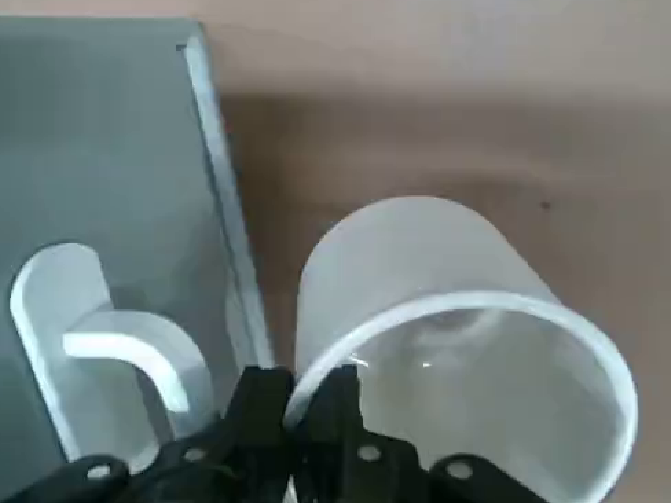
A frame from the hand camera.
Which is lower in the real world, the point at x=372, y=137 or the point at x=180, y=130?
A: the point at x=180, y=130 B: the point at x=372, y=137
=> B
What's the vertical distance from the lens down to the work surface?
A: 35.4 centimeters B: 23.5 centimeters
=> A
